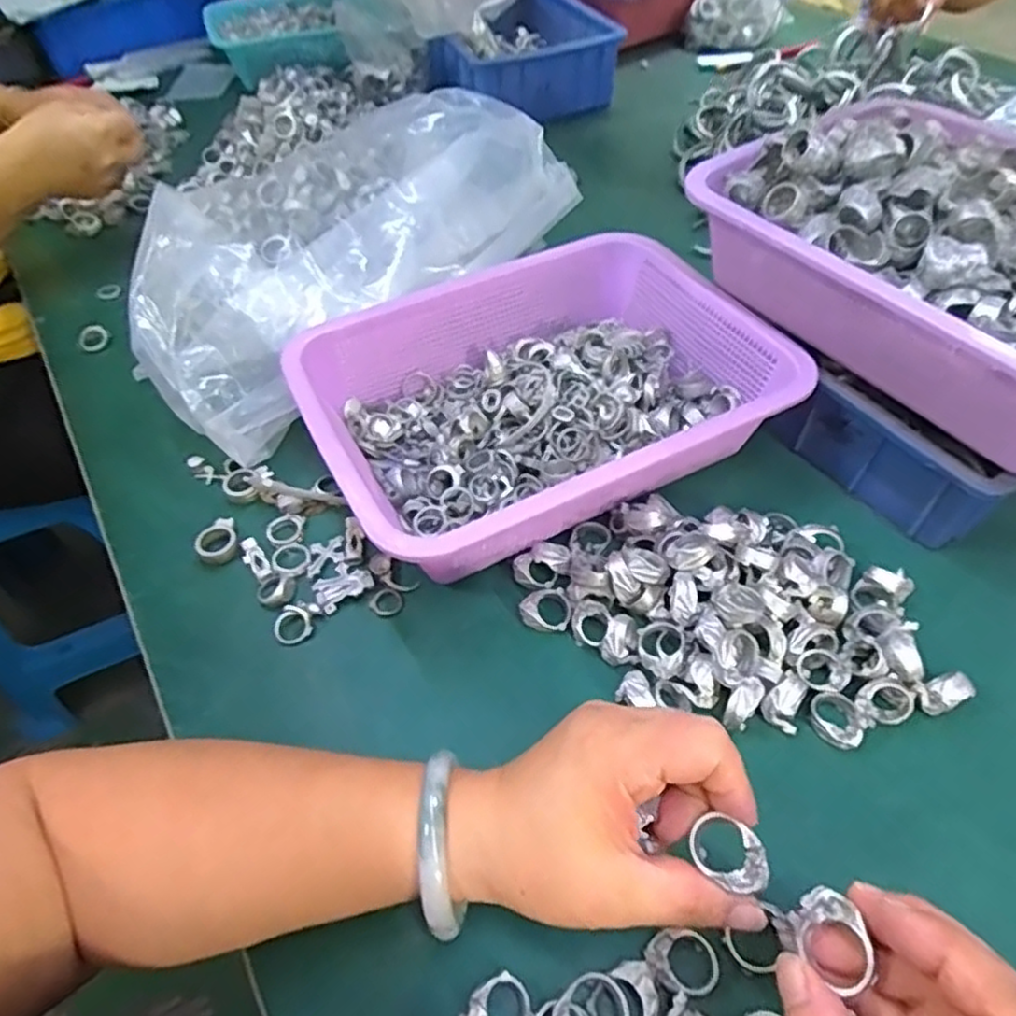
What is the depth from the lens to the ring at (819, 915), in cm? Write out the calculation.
Edge pixels: (799, 901), (875, 981)
Real size parallel to the image plane ≈ 3.5 cm
Size in pixels = √((875 - 799)² + (981 - 901)²) = 110 px
Focal length ≈ 670 px
Distance = focal length × real size / size in pixels = 670 × 3.5 / 110 = 21.3 cm
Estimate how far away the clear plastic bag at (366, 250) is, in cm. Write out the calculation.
Edge pixels: (172, 412), (534, 119)
Real size parallel to the image plane ≈ 38.3 cm
Size in pixels = √((534 - 172)² + (412 - 119)²) = 466 px
Distance = focal length × real size / size in pixels = 670 × 38.3 / 466 = 55.1 cm
